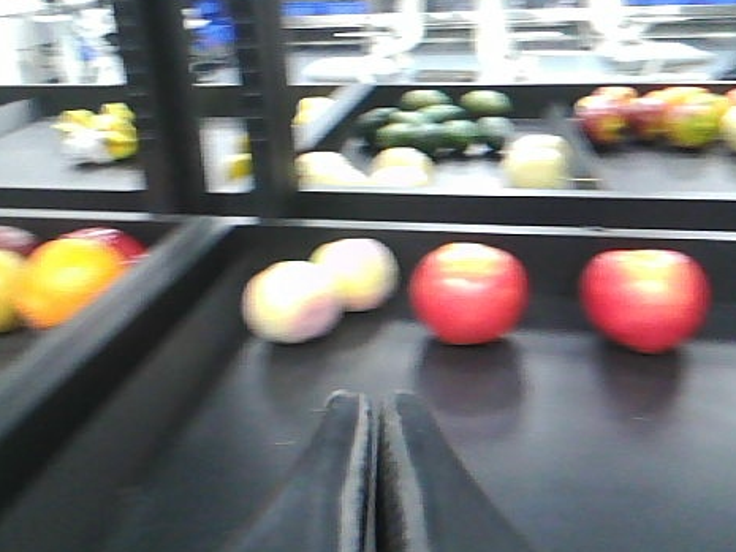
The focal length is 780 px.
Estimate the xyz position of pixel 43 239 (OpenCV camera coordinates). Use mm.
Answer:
(-383, -43, 932)

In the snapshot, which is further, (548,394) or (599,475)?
(548,394)

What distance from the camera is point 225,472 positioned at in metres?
0.571

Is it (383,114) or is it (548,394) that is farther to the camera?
(383,114)

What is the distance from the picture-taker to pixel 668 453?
1.887ft

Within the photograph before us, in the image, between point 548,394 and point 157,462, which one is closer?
point 157,462

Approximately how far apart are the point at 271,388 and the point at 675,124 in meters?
0.939

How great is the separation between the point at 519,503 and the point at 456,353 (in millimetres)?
208

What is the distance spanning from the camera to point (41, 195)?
1034 mm

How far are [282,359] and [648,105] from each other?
0.928 meters

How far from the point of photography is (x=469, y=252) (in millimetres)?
725

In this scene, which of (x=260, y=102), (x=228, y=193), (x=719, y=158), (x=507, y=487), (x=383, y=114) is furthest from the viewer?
(x=383, y=114)

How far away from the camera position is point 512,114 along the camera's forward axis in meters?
1.582

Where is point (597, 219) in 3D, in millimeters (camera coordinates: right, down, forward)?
(263, -65, 899)

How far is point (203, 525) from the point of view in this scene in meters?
0.519

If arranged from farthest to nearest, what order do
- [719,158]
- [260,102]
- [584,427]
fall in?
[719,158] → [260,102] → [584,427]

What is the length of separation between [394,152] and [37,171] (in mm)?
662

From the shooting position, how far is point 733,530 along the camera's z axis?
501 millimetres

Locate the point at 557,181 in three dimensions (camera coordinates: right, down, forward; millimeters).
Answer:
(252, -126, 1041)

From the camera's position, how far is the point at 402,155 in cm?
108.6

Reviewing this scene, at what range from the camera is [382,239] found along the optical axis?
32.86 inches

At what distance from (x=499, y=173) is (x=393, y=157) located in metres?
0.226

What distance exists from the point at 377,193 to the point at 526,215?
17.7 cm
